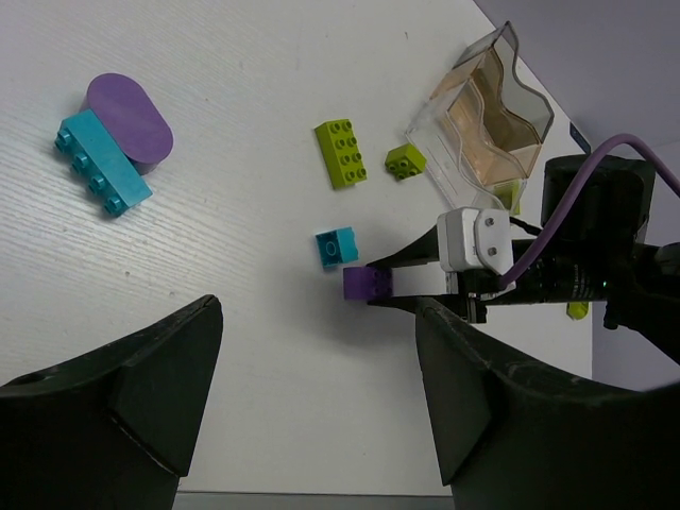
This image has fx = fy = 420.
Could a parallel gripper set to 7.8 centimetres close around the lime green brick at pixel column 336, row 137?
yes

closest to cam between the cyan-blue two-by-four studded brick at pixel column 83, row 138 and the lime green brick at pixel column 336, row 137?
the cyan-blue two-by-four studded brick

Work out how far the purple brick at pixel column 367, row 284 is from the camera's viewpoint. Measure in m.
It's 0.400 metres away.

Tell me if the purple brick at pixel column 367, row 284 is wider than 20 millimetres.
yes

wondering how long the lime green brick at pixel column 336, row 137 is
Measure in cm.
About 6.3 centimetres.

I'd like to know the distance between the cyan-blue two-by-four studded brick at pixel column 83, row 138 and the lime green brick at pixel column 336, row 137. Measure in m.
About 0.221 metres.

